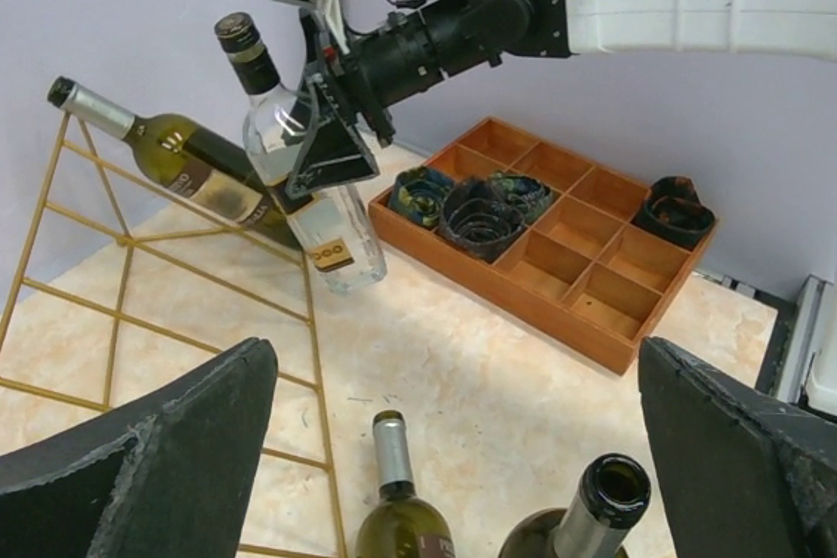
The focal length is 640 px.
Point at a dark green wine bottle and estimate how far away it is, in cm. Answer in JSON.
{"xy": [188, 159], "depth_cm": 62.8}
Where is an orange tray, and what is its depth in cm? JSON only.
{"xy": [589, 276], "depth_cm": 71.9}
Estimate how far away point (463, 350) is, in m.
0.68
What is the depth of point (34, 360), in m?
0.62
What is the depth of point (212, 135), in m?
0.66
